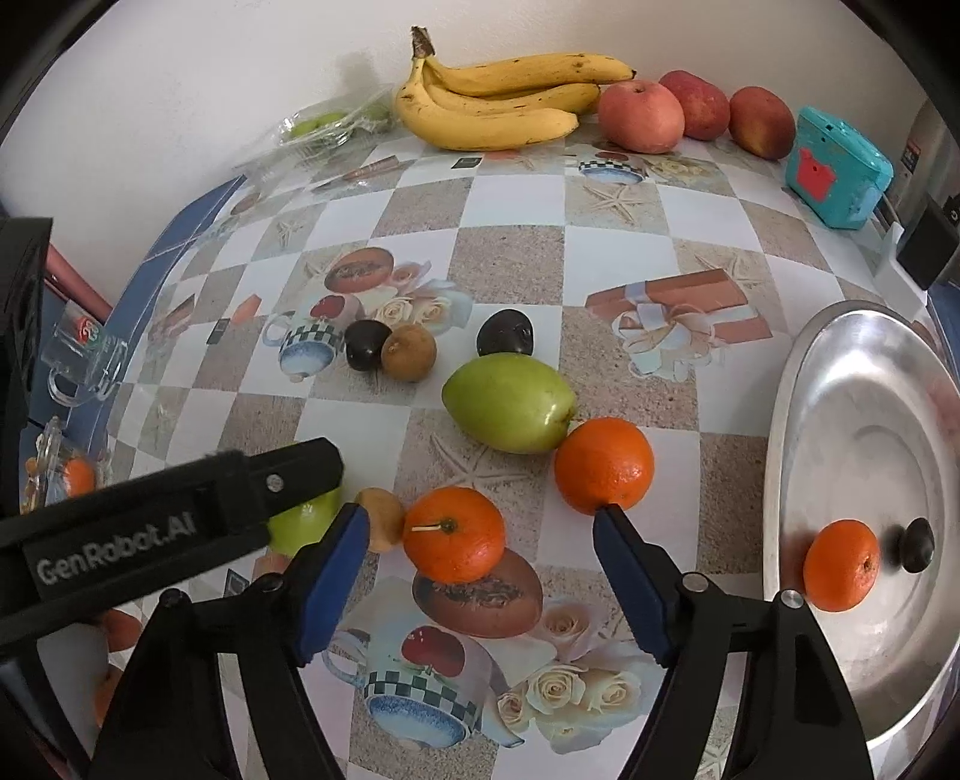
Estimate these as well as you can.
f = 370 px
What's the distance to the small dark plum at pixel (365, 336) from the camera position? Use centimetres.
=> Estimated at 17.2 centimetres.
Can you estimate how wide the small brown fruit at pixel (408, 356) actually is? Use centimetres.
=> The small brown fruit at pixel (408, 356): about 2.5 centimetres.
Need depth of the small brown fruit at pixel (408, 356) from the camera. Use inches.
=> About 6.4 inches from the camera.
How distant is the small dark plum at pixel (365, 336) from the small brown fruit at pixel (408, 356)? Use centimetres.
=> 2.9 centimetres
